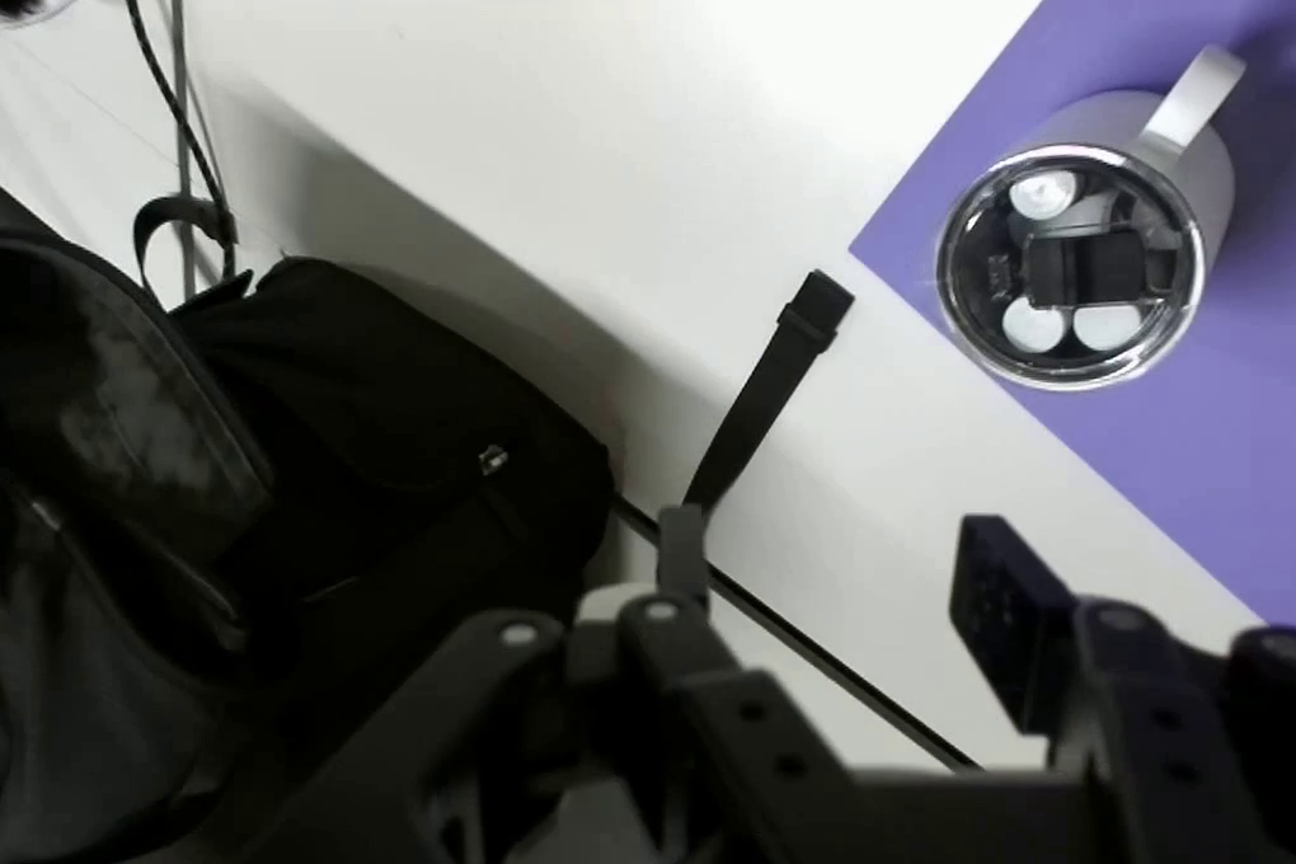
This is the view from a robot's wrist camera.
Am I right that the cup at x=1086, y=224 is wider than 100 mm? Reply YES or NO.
NO
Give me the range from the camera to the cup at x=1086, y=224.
About 30.7 cm from the camera.
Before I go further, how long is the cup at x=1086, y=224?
Roughly 11.6 cm.
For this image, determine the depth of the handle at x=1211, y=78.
That's 28.4 cm.
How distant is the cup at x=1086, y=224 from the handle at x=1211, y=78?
Best guess: 5.3 cm.
